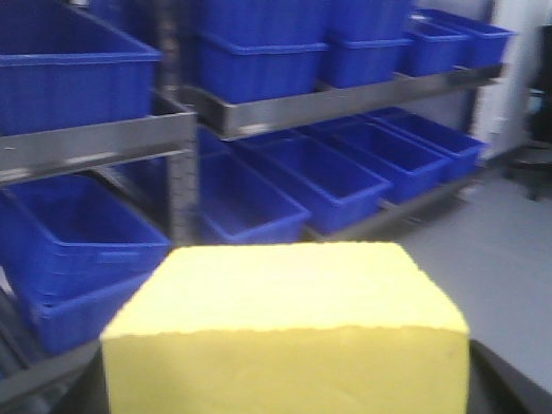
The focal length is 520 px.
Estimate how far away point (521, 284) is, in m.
2.137
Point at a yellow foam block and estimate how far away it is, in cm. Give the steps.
Position in the image: (286, 370)
Opposite edges: (105, 374), (469, 374)
Span in the image = 469 - 105 = 364 px
Real span ≈ 5.9 cm
Distance = focal length * real span / span in the image = 520 * 5.9 / 364 = 8.4 cm
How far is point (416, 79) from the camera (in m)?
2.175
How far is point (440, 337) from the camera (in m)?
0.083
